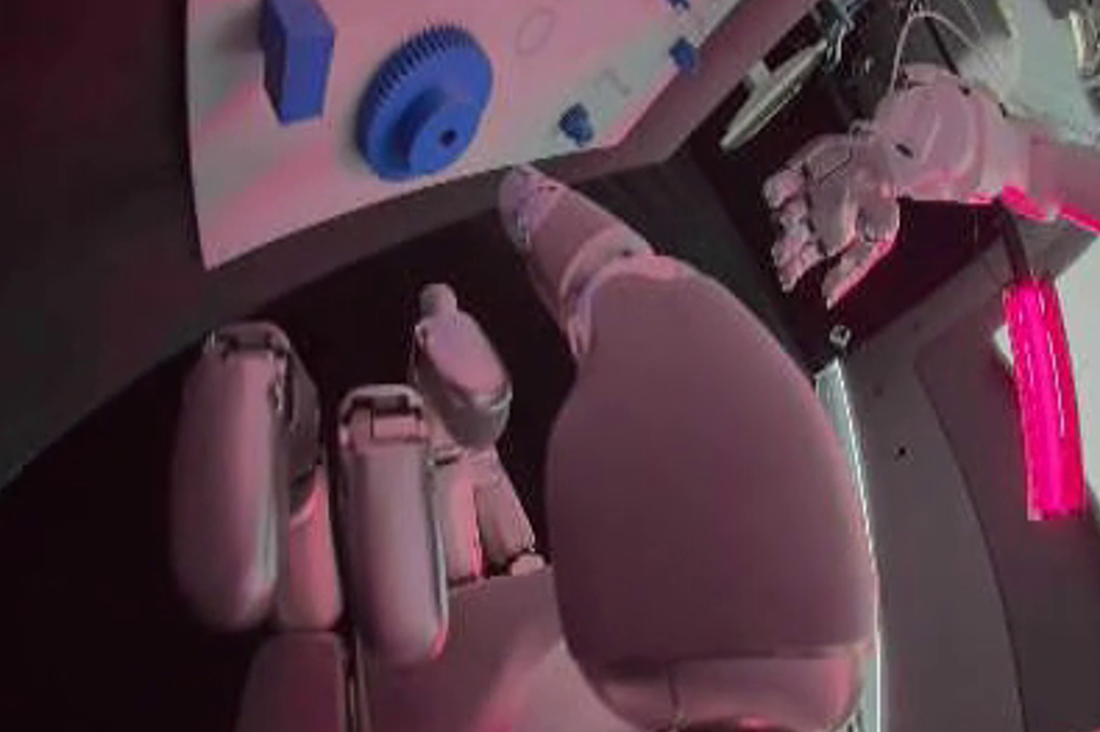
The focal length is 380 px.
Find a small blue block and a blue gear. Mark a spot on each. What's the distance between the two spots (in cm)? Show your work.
Small blue block: pixel (293, 32), depth ≈ 6.3 cm
Blue gear: pixel (424, 104), depth ≈ 12.9 cm
Gap across the image ≈ 2.1 cm
Depth gap = 12.9 - 6.3 = 6.6 cm
Total distance = √(gap across the image² + depth gap²) = √(2.1² + 6.6²) = 6.9 cm
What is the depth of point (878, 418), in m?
1.70
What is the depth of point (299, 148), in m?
0.12
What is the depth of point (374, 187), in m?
0.18
